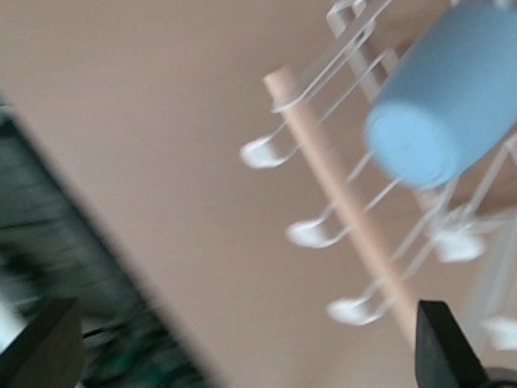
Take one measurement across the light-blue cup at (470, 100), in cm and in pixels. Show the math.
True size ≈ 7.0 cm
Edges: (412, 46), (507, 135)
Apparent size = √((507 - 412)² + (135 - 46)²) = 130 px
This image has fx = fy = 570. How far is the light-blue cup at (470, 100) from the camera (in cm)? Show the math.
Depth = focal length · true size / apparent size = 570 · 7.0 / 130 = 30.7 cm
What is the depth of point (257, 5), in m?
0.500
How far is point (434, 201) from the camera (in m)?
0.515
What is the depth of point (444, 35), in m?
0.307
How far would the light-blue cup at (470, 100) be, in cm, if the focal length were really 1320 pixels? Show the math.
Depth = focal length · true size / apparent size = 1320 · 7.0 / 130 = 71.1 cm
